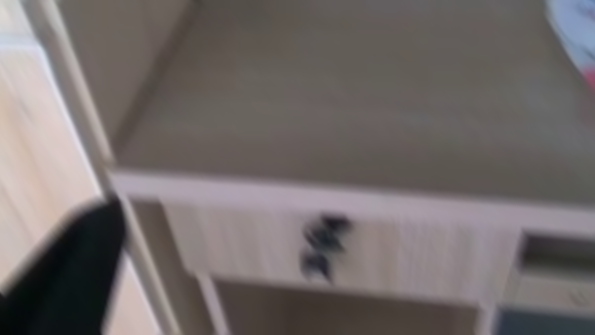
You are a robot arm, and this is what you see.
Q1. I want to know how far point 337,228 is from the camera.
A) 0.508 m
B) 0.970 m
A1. A)

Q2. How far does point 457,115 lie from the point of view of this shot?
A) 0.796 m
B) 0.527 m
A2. B)

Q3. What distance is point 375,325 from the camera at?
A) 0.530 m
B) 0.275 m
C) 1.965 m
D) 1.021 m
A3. D)

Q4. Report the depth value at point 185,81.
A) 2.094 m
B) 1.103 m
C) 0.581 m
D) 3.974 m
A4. C)

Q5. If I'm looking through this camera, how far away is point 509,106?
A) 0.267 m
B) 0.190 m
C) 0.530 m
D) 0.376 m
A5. C)

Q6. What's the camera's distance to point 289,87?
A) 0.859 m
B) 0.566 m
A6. B)

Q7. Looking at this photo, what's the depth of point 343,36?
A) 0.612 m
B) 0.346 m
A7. A)

